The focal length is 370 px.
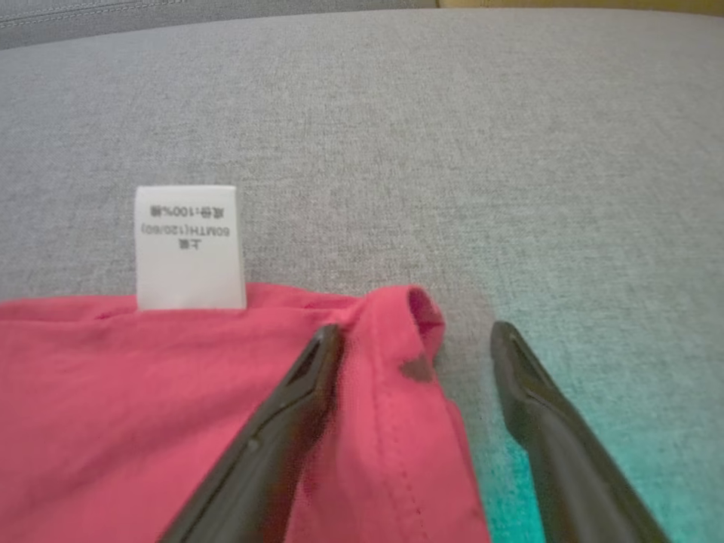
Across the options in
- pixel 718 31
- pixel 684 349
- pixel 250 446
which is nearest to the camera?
pixel 250 446

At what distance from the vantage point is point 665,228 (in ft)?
0.38

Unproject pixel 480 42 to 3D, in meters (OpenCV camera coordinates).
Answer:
(0.063, -0.121, 0.200)

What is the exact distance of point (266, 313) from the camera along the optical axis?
0.342ft

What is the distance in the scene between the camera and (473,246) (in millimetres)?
118

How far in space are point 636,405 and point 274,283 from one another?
0.10 meters

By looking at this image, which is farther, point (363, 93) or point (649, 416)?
point (363, 93)

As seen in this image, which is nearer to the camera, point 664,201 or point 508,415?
point 508,415

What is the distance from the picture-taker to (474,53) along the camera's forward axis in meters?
0.19

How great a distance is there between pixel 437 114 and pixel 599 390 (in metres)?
0.12

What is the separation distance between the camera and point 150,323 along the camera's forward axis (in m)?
0.10

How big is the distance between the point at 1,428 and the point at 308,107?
14.5 centimetres

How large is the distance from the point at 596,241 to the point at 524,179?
3.5 centimetres

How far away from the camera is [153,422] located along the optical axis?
0.301 ft

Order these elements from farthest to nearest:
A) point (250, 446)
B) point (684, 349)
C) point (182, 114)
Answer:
point (182, 114) → point (684, 349) → point (250, 446)

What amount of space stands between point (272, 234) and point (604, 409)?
11.0 centimetres

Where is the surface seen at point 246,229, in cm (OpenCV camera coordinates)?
(-3.7, -1.3, 12.9)

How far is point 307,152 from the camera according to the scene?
0.15m

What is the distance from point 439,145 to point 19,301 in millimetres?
142

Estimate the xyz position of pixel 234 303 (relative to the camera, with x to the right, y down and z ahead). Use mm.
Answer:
(-34, 9, 104)

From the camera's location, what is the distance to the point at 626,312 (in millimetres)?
101

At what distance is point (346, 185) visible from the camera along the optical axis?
13.7 centimetres
